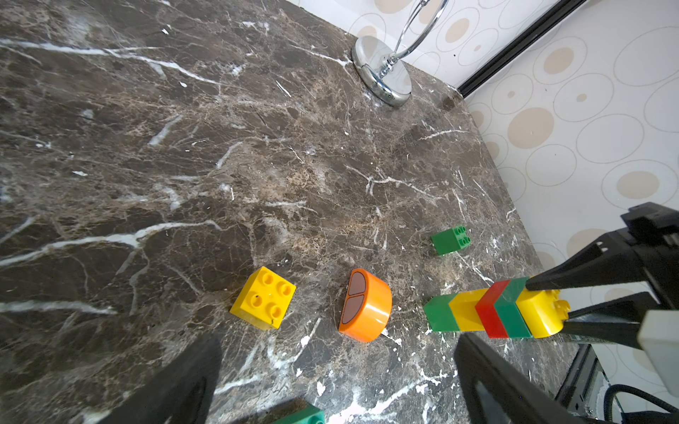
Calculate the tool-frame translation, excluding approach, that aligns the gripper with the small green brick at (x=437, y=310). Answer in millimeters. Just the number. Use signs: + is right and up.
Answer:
(127, -149)
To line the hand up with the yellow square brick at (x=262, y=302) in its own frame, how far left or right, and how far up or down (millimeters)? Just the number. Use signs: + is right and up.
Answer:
(-53, -43)
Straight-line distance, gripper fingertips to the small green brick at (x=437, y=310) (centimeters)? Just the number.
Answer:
24.8
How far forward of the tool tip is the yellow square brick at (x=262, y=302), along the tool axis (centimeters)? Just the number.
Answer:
6.3
